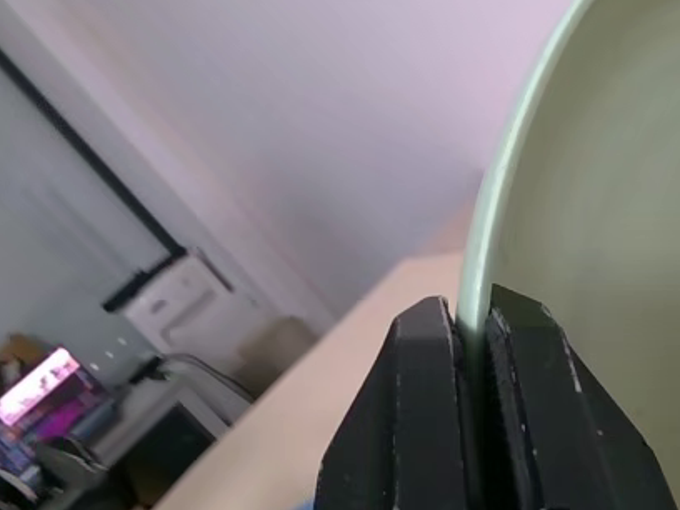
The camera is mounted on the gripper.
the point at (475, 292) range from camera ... 8.2 centimeters
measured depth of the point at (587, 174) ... 11.7 centimeters
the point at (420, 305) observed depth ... 8.4 centimeters
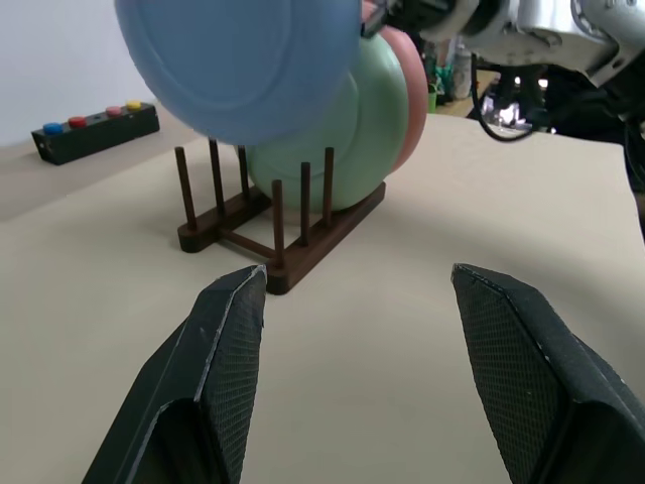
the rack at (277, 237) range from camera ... 30.6 centimeters
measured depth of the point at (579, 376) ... 5.9 centimeters
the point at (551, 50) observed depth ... 28.6 centimeters
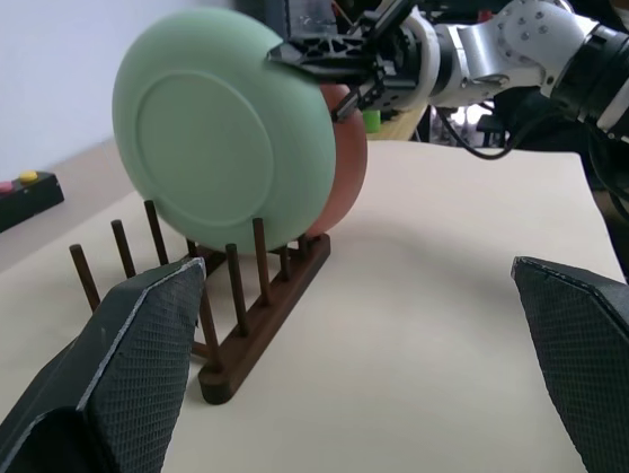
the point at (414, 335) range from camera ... 32.0 centimeters
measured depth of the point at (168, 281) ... 8.4 centimeters
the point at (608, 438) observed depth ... 6.9 centimeters
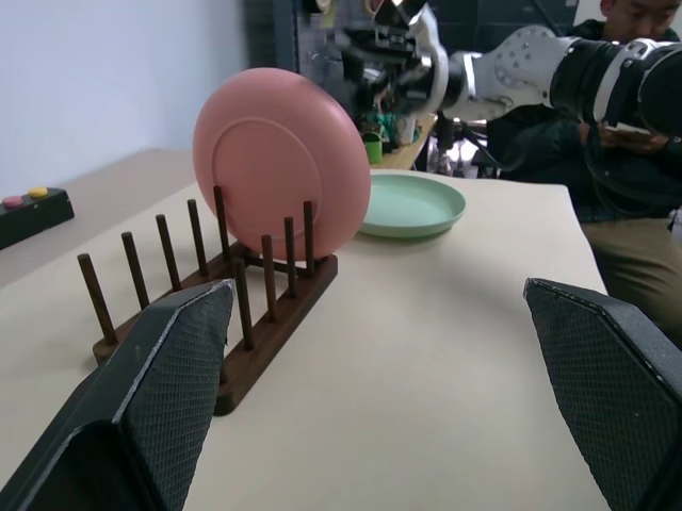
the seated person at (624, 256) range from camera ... 88.9 centimeters
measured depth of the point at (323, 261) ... 40.3 centimeters
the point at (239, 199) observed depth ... 38.1 centimeters
